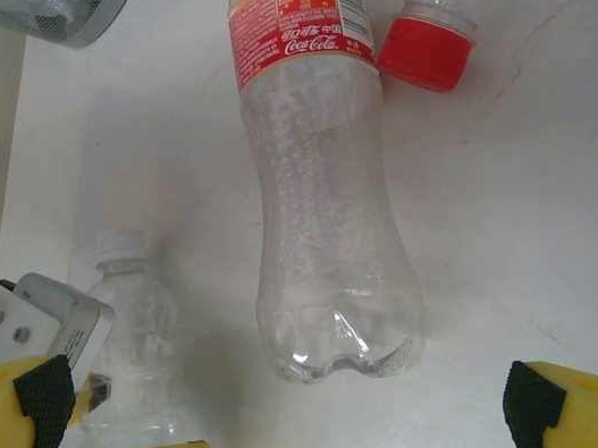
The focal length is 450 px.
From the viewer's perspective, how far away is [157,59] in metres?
0.33

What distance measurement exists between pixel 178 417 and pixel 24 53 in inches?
19.56

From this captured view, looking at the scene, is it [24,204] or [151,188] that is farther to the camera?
[24,204]

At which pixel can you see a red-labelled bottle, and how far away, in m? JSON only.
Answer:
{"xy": [319, 210], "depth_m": 0.164}

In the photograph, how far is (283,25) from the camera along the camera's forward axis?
0.17m

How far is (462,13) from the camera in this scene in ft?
0.52

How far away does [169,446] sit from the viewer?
21.0 centimetres

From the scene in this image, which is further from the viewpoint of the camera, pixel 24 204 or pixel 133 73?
pixel 24 204

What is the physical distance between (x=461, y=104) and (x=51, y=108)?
42.6 cm

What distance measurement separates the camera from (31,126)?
0.48 meters

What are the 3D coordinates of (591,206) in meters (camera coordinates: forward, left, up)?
(0.152, -0.098, 0.006)

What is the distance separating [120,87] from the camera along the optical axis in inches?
14.26

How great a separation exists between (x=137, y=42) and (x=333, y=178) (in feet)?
0.87

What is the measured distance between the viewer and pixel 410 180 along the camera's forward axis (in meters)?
0.19

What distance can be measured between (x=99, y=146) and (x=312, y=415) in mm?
288

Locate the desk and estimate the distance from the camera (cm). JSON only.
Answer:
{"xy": [512, 231], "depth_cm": 16.7}

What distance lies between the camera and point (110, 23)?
1.259 feet

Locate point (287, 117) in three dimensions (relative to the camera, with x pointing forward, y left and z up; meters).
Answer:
(0.175, 0.005, 0.042)

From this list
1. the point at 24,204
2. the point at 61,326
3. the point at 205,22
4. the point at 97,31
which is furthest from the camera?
the point at 24,204
